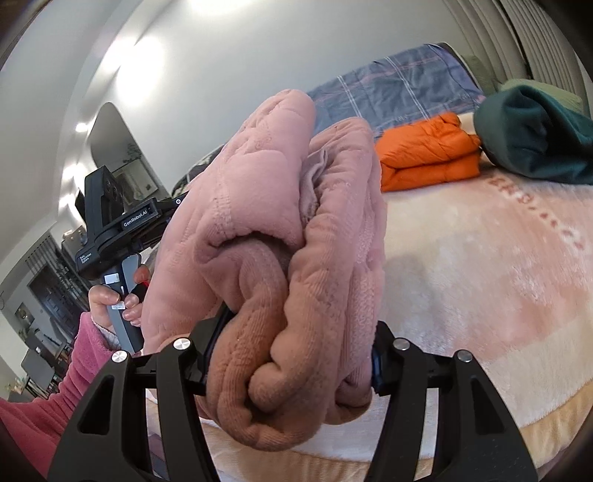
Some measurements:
Q1. Guess how far the spot at 415,289 is from the lens. Use m. No need to be exact. Answer in a sentence.
A1. It's about 0.24 metres away.

Q2. Find the depth of the spot at 131,125. Use m. No need to be exact. Tell me briefly.
A2. Depth: 1.65 metres.

Q3. Camera-to-spot at 263,73 range? Use m. No need to be exact. Tell me briefly.
A3. Looks like 1.19 metres.

Q4. Which one is more distant from the lens: the spot at 417,332 or the spot at 123,166? Answer in a sentence.
A4. The farther one is the spot at 123,166.

Q5. Depth-wise, how much farther is the spot at 127,330 than the spot at 294,285? Use m. No need to be exact. Answer in a sentence.
A5. It's 0.12 metres farther away.

Q6. For the log: distance between the spot at 123,166 and the spot at 127,330? Use m. No need to be exact. Answer in a sentence.
A6. My estimate is 4.35 metres.

Q7. Work out how far the spot at 131,125 is from the spot at 417,332. Use m. No need to be exact. Tell me briefly.
A7. Best guess: 2.62 metres.

